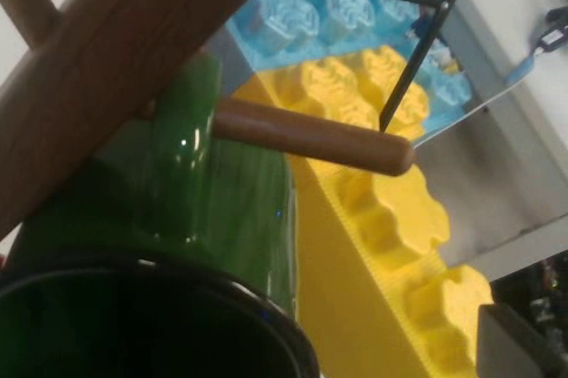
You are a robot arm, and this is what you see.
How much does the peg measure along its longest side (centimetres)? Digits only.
4.6

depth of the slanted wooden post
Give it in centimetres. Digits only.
15.1

